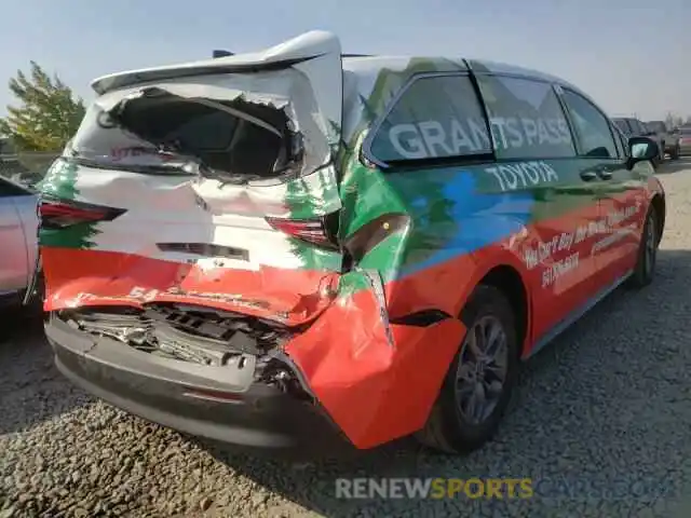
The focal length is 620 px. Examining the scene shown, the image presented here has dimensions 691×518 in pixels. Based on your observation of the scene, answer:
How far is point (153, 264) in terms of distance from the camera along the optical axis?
103 inches

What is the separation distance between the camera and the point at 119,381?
2.39m

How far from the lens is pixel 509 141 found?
3162mm

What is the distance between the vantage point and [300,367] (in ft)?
6.74

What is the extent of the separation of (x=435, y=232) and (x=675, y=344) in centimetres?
262

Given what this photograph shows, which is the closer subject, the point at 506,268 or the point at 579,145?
the point at 506,268

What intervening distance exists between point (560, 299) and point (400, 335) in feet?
5.51

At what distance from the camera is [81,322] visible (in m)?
2.71

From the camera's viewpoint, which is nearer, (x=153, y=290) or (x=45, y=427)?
(x=153, y=290)

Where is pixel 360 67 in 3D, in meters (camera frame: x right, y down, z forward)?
(0.06, -0.78, 2.52)

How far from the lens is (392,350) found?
2.09 meters

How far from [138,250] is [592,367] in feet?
8.89

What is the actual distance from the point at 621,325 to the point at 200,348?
3.36 meters

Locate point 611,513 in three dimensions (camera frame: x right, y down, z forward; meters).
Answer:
(1.04, 0.99, 2.41)

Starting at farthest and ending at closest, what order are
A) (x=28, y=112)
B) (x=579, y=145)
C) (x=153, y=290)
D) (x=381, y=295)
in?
(x=28, y=112) > (x=579, y=145) > (x=153, y=290) > (x=381, y=295)

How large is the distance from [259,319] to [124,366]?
58 centimetres

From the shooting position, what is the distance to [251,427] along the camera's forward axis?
2.10 meters

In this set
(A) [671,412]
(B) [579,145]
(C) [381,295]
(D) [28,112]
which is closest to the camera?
(C) [381,295]

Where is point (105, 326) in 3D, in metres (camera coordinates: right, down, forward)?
(-1.01, 0.28, 2.60)

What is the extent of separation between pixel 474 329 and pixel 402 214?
2.47 ft

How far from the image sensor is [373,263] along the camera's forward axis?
2.13 meters

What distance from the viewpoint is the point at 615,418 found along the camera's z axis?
3.11 metres
